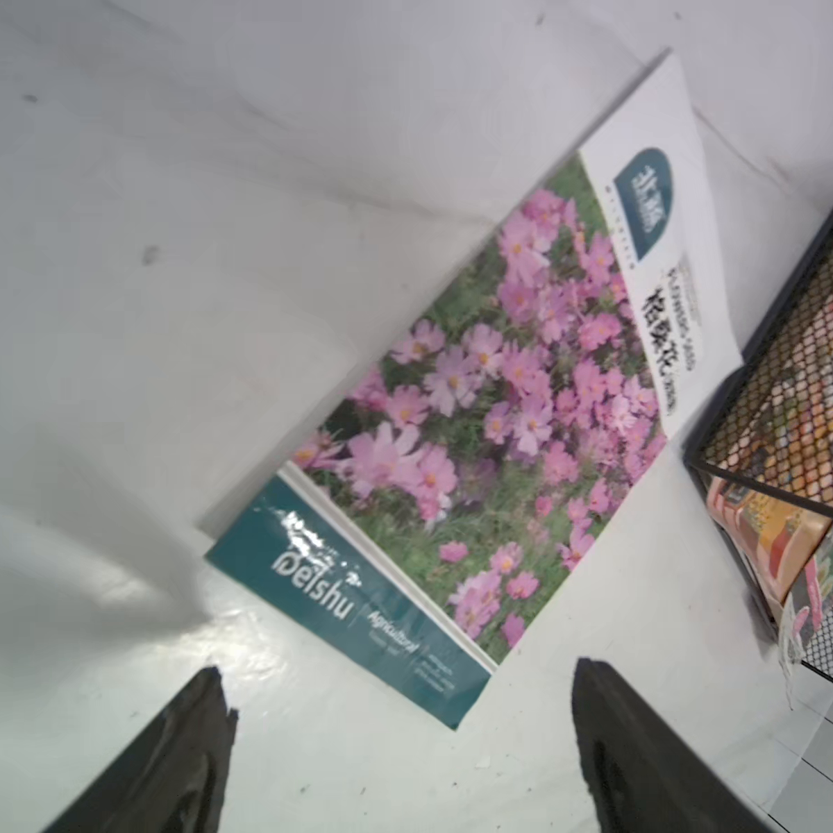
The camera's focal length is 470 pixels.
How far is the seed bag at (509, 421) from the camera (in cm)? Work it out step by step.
Physical span ~ 18.0 cm
Endpoints: (329, 642), (706, 181)
Span in the image = sqrt((706 - 329)**2 + (642 - 181)**2) = 596 px
Depth = focal length * physical span / span in the image = 470 * 18.0 / 596 = 14.2 cm
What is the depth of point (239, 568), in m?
0.104
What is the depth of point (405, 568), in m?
0.132
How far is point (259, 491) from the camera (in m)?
0.101
